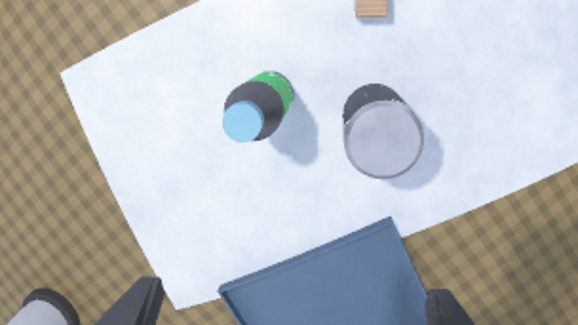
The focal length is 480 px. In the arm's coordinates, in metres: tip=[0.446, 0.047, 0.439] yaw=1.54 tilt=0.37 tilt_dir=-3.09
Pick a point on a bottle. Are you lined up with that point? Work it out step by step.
Bottle: pixel (263, 97)
Where the gripper would land: (327, 98)
Error right in the image ≈ -0.049 m
Error up in the image ≈ 0.017 m
Image right, in the arm's axes = (cos(yaw), sin(yaw)) = (cos(1.54), sin(1.54)) = (0.031, 1.000)
Image up, in the arm's axes = (-sin(yaw), cos(yaw)) = (-1.000, 0.031)
Move = error right · image right + error up · image up = -0.049 · (0.031, 1.000) + 0.017 · (-1.000, 0.031) = (-0.019, -0.048) m
New position = tip + move = (0.446, 0.047) + (-0.019, -0.048) = (0.427, -0.001) m
Distance to move = √((-0.019)² + (-0.048)²) = 0.052 m
Lined up (within 0.02 m)? 0.052 ≥ 0.02, so no
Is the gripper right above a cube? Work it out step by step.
Cube: pixel (371, 0)
Where the gripper would land: (327, 98)
Error right in the image ≈ 0.041 m
Error up in the image ≈ 0.100 m
Image right, in the arm's axes = (cos(yaw), sin(yaw)) = (cos(1.54), sin(1.54)) = (0.031, 1.000)
Image up, in the arm's axes = (-sin(yaw), cos(yaw)) = (-1.000, 0.031)
Move = error right · image right + error up · image up = 0.041 · (0.031, 1.000) + 0.100 · (-1.000, 0.031) = (-0.099, 0.044) m
New position = tip + move = (0.446, 0.047) + (-0.099, 0.044) = (0.347, 0.091) m
Distance to move = √((-0.099)² + 0.044²) = 0.108 m
Lined up (within 0.02 m)? 0.108 ≥ 0.02, so no
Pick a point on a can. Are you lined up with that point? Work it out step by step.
Can: pixel (381, 132)
Where the gripper would land: (327, 98)
Error right in the image ≈ 0.046 m
Error up in the image ≈ -0.008 m
Image right, in the arm's axes = (cos(yaw), sin(yaw)) = (cos(1.54), sin(1.54)) = (0.031, 1.000)
Image up, in the arm's axes = (-sin(yaw), cos(yaw)) = (-1.000, 0.031)
Move = error right · image right + error up · image up = 0.046 · (0.031, 1.000) + (-0.008) · (-1.000, 0.031) = (0.009, 0.046) m
New position = tip + move = (0.446, 0.047) + (0.009, 0.046) = (0.455, 0.093) m
Distance to move = √(0.009² + 0.046²) = 0.047 m
Lined up (within 0.02 m)? 0.047 ≥ 0.02, so no
